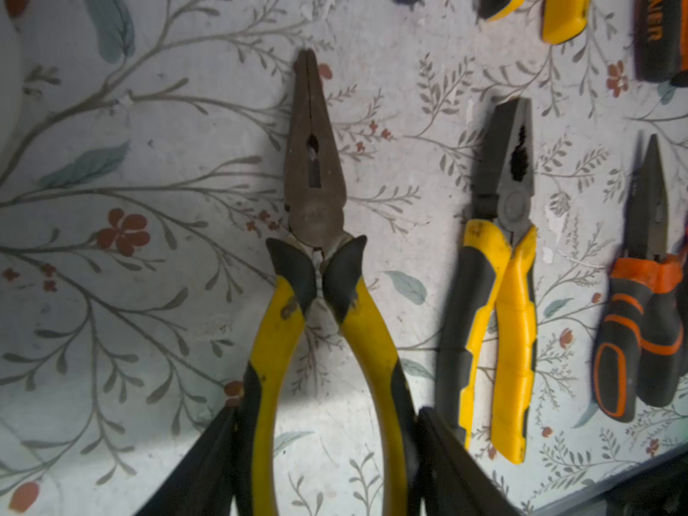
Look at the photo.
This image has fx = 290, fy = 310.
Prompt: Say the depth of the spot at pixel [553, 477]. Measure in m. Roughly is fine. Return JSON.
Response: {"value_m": 0.20}

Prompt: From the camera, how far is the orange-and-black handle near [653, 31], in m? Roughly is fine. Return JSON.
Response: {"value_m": 0.17}

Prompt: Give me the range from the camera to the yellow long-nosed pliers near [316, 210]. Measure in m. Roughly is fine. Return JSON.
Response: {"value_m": 0.09}

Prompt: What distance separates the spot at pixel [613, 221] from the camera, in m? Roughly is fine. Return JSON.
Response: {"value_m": 0.19}

